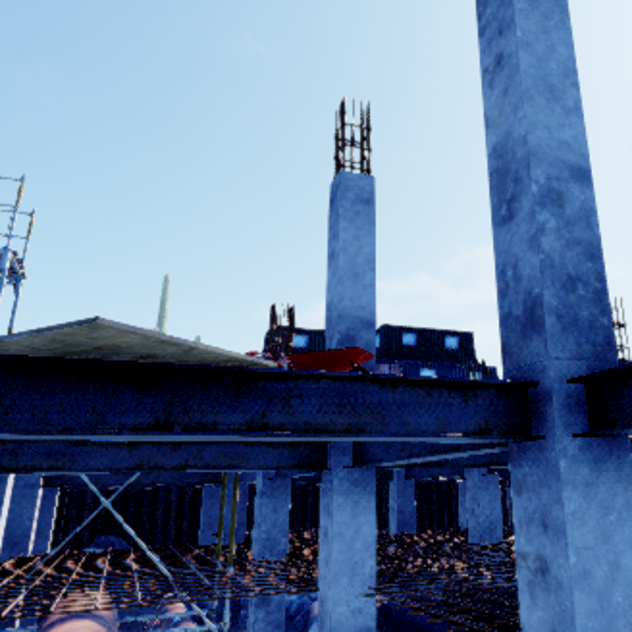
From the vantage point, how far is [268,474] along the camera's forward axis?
1332 cm

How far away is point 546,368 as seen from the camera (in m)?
4.07

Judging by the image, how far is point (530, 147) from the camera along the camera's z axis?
4.48 metres

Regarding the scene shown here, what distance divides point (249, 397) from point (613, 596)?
255 centimetres

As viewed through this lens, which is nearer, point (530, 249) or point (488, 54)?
point (530, 249)

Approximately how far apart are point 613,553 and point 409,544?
11960 mm

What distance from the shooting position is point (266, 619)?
1268cm

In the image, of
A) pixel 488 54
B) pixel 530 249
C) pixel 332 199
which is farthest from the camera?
pixel 332 199

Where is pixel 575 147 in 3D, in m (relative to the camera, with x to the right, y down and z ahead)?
(2.11, -1.37, 4.61)

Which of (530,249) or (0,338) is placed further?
(530,249)

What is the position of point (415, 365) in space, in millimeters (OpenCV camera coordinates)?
(5642, 2552, 33543)

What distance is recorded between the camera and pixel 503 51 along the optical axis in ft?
16.2

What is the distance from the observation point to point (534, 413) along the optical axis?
417 cm

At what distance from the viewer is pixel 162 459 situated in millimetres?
8378

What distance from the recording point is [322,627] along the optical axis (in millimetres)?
8408

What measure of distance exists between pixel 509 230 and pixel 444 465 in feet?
18.0

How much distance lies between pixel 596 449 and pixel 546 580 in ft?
2.91

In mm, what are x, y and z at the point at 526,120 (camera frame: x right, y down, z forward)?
(1676, -1553, 4539)

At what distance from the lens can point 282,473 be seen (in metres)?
12.8

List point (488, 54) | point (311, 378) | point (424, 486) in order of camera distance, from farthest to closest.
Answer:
point (424, 486)
point (488, 54)
point (311, 378)

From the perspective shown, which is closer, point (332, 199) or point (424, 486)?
point (332, 199)

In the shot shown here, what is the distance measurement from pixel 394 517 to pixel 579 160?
16.2 meters

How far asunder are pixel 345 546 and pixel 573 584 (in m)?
5.00
